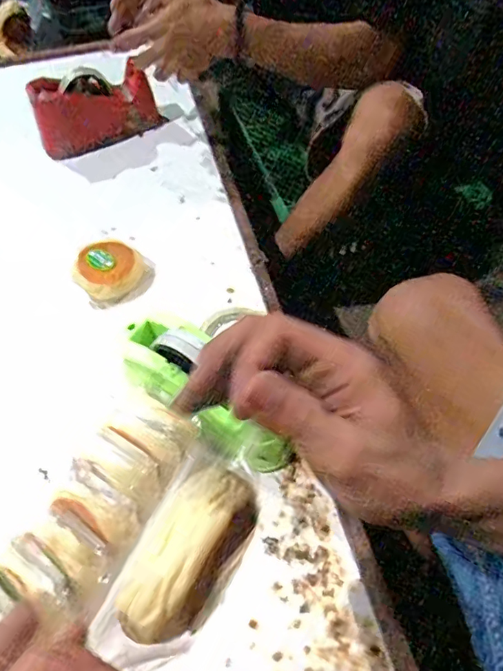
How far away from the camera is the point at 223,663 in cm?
43.2

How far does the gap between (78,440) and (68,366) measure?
0.391 feet

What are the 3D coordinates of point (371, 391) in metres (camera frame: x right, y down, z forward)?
(0.054, 0.025, 0.227)

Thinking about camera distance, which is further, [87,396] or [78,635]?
[87,396]

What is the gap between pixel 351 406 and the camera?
0.733ft

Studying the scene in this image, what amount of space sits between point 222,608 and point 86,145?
2.485 feet

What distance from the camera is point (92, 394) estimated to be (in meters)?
0.603

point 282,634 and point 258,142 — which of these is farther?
point 258,142

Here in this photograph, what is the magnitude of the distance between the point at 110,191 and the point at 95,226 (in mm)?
77

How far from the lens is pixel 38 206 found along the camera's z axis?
2.553 feet

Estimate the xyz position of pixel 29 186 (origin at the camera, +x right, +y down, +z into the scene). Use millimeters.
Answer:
(-352, -237, 795)

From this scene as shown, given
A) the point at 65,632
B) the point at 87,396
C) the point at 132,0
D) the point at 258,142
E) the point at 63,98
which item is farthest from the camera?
the point at 258,142

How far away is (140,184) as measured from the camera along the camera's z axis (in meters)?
0.808

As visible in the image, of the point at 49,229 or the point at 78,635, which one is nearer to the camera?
the point at 78,635

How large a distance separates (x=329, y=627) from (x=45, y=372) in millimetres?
432

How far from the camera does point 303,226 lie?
895mm

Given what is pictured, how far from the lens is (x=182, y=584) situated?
213 mm

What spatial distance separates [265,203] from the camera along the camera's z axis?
1.003 m

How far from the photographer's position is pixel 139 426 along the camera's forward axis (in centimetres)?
48.0

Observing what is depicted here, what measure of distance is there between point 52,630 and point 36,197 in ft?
2.443

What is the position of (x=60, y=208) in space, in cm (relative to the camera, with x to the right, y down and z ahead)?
(-29.8, -19.8, 78.0)

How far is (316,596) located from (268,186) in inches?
29.21

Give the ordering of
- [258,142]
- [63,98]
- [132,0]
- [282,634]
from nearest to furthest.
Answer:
[282,634]
[132,0]
[63,98]
[258,142]
